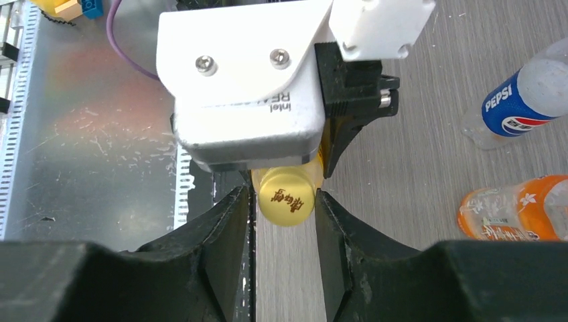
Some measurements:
**Suppose a robot must pull the Pepsi bottle at (522, 108), not push it, so it lines up with the image centre. Which side of the Pepsi bottle at (522, 108) should the gripper hold, right or left?**
left

**Would the NumPy slice img[:, img.shape[1] // 2:] include the Pepsi bottle at (522, 108)?**
yes

**With a dark bar growing down from the image's top, would the Pepsi bottle at (522, 108) stay uncovered longer than the orange-drink bottle at (509, 212)?**
no

**Trimming the image upward from its lower edge, which of the Pepsi bottle at (522, 108) or the orange-drink bottle at (509, 212) is the last to be trimmed off?**
the Pepsi bottle

**The orange-drink bottle at (509, 212) should sit in the middle of the final image. Adding canvas is not allowed, only trimming: which side, right or left?**
left

